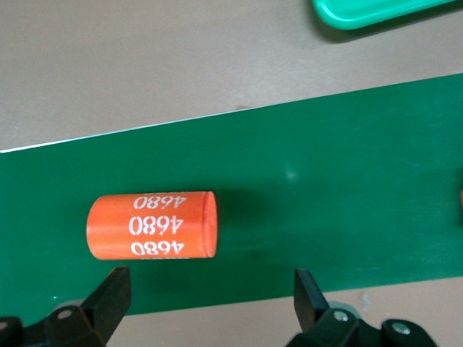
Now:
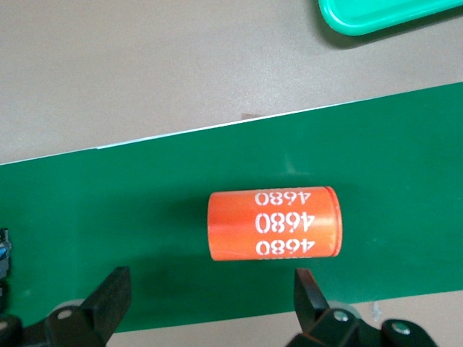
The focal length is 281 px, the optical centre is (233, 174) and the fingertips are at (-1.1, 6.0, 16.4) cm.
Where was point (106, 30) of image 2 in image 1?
[104, 20]
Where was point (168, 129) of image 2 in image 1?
[163, 119]
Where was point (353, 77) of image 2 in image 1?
[346, 71]
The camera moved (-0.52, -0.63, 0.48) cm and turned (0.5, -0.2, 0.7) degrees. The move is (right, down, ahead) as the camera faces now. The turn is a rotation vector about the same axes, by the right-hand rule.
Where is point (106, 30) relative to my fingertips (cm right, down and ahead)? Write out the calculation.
Same point in image 1: (104, 20)
Lens distortion: small
With the camera's turn undone = (104, 20) rotated by (-0.5, 0.2, -0.7) degrees = (104, 25)
Disparity in y = 25 − 30 = -5 px, too small to triangulate
Depth ≈ 26.7 cm
Right of the camera ≈ -12.2 cm
Down from the camera ≈ -13.9 cm
Offset = (right, down, depth) − fingertips = (-12.2, -13.9, 26.7) − (-1.1, 6.0, 16.4) = (-11.1, -19.9, 10.3) cm
Between the fingers? no
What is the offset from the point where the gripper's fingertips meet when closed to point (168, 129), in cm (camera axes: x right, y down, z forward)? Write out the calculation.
Same point in image 1: (163, 119)
Lens distortion: small
With the camera's turn undone = (163, 119) rotated by (-0.5, 0.2, -0.7) degrees = (164, 122)
Disparity in y = 122 − 129 = -7 px, too small to triangulate
Depth ≈ 27.5 cm
Right of the camera = (x − centre x) × depth / focal length = (168 − 233) × 27.5 / 281 = -6.4 cm
Down from the camera = (y − centre y) × depth / focal length = (129 − 174) × 27.5 / 281 = -4.4 cm
Offset = (right, down, depth) − fingertips = (-6.4, -4.4, 27.5) − (-1.1, 6.0, 16.4) = (-5.3, -10.4, 11.1) cm
Between the fingers? no
